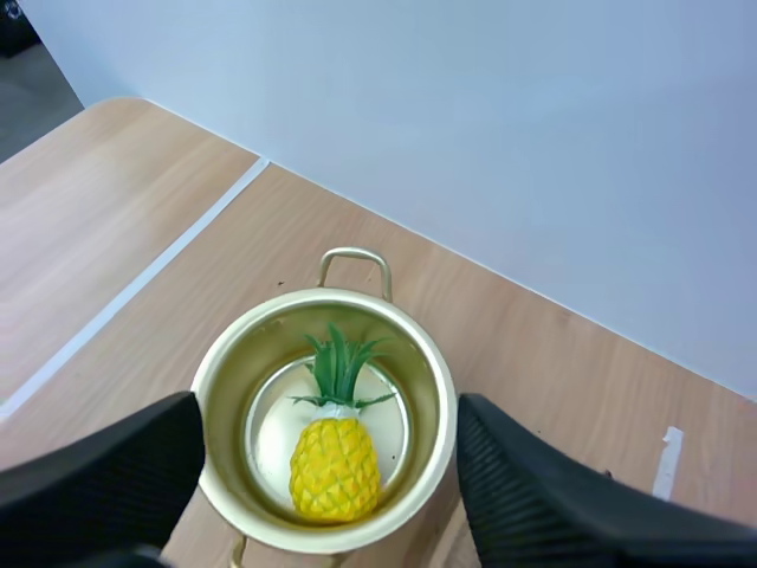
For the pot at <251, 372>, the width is 16.1 cm.
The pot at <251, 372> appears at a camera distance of 33.0 cm.
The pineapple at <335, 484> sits 26.9 cm from the camera.
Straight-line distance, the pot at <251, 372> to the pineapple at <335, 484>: 10.6 cm.
